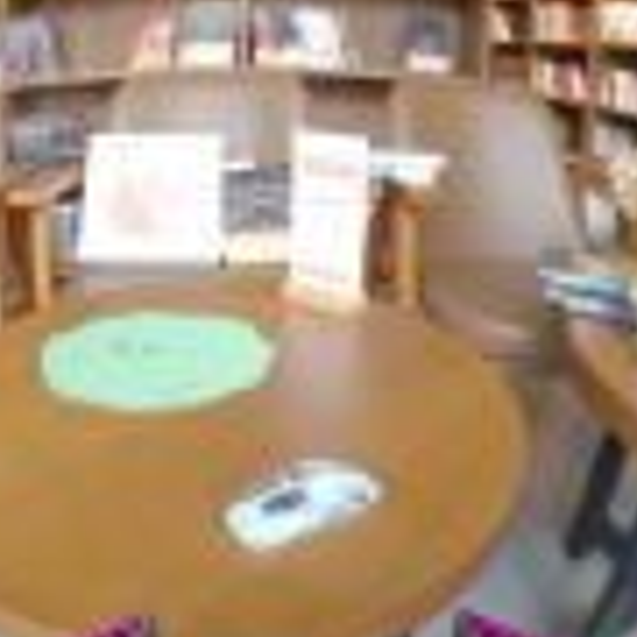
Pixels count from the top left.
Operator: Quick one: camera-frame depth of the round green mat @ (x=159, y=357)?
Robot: 64.0 cm.
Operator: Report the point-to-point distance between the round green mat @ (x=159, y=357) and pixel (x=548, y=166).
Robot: 116.7 cm.
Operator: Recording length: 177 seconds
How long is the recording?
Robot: 177 seconds
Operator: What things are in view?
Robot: There are wooden tables, a green mat, a small whitish object, an upright white sign, a white board with a reddish design, beige chairs, and shelves of books.
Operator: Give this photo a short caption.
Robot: Round table in a book-lined room
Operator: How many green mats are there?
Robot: There is one green mat.
